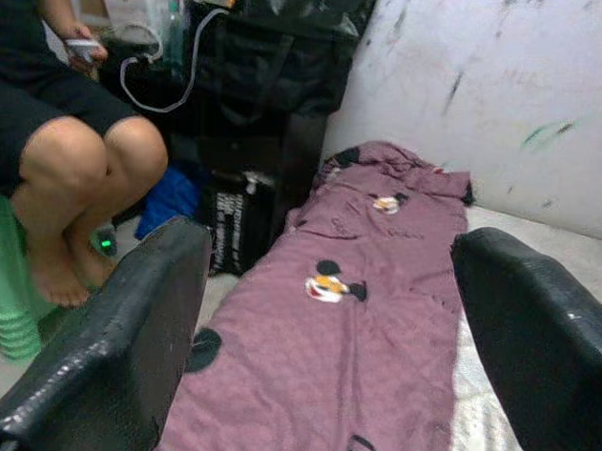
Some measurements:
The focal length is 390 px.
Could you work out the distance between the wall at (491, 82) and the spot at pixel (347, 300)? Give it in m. about 0.878 m
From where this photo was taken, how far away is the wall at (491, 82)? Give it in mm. about 1167 mm
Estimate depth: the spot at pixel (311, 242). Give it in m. about 0.882 m
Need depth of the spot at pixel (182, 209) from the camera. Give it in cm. about 133.2 cm
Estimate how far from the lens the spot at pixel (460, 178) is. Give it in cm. about 120.3 cm
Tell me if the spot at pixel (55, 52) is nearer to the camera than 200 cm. yes
